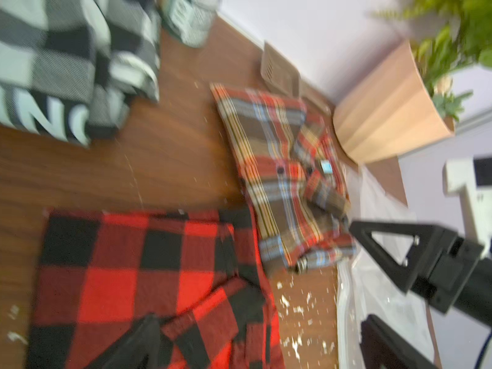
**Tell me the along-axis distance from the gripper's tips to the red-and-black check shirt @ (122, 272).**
0.068 m

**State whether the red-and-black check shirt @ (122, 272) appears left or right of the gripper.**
left

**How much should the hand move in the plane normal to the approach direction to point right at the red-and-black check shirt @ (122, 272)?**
0.118 m left / 0.053 m down

